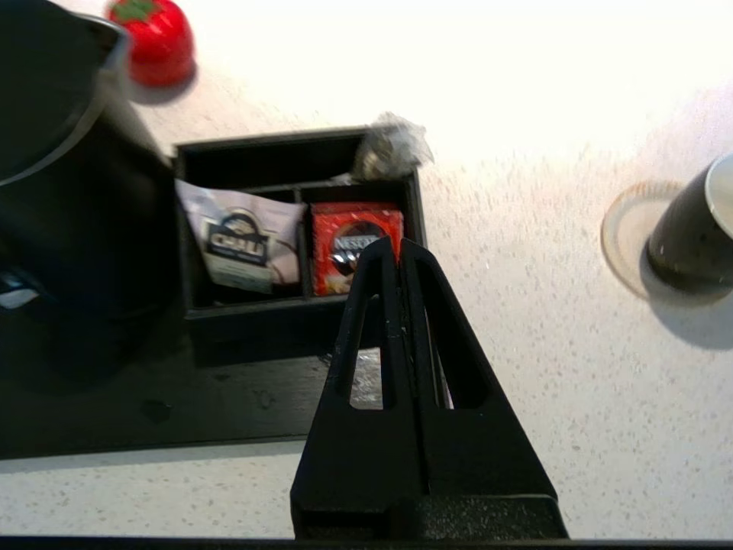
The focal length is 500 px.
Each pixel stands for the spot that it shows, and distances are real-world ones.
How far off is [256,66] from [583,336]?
0.379 metres

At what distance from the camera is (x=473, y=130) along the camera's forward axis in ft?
1.502

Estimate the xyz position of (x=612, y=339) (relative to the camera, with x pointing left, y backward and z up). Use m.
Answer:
(-0.197, -0.400, -0.052)

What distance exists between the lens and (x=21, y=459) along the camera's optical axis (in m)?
0.347

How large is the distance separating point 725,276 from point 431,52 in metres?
0.316

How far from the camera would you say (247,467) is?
35.3 centimetres

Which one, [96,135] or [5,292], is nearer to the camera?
[96,135]

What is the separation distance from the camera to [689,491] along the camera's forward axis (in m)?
0.365

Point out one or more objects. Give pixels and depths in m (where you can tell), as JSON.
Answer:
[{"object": "divided black box", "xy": [299, 221], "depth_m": 0.333}, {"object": "tea bag", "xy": [391, 144], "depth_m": 0.337}, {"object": "white sachet", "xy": [242, 244], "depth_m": 0.333}, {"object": "black tray", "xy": [93, 413], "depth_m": 0.356}, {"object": "red sachet", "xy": [353, 244]}]

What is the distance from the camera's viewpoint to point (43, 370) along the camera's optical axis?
0.365 meters

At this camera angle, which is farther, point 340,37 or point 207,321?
point 340,37

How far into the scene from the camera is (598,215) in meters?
0.436

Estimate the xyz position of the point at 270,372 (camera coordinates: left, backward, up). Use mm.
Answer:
(72, -371, -73)

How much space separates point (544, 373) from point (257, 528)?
9.46 inches

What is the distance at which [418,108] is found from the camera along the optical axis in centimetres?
46.3

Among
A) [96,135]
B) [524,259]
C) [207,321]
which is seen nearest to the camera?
[96,135]

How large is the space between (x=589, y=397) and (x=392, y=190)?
219mm

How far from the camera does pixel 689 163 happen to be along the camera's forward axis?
0.458 meters
